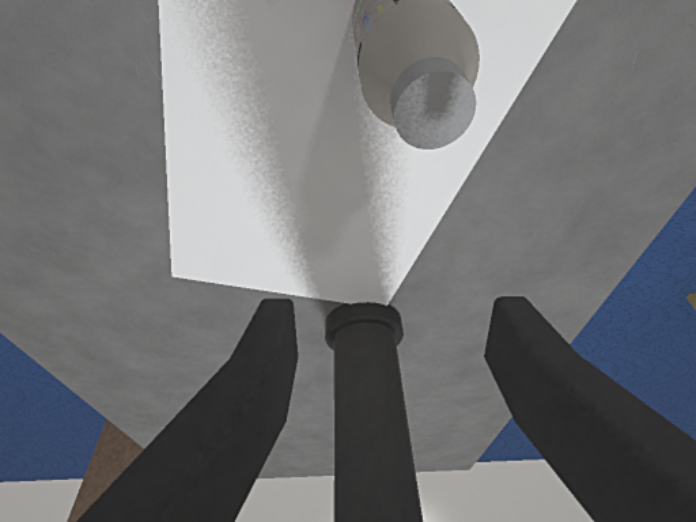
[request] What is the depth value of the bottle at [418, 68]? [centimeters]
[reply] 13.6 centimeters or so.
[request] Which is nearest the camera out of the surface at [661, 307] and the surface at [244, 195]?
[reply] The surface at [244, 195] is closer.
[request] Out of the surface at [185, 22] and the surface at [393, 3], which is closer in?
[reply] The surface at [393, 3] is the nearer one.
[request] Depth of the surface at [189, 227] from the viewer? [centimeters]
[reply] Depth: 33.1 centimeters.
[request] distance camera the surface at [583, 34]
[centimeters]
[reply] Maybe 23.3 centimeters.
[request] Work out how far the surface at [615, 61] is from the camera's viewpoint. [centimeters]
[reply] Approximately 24.5 centimeters.
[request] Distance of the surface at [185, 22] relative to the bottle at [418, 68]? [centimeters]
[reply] Straight line: 15.8 centimeters.
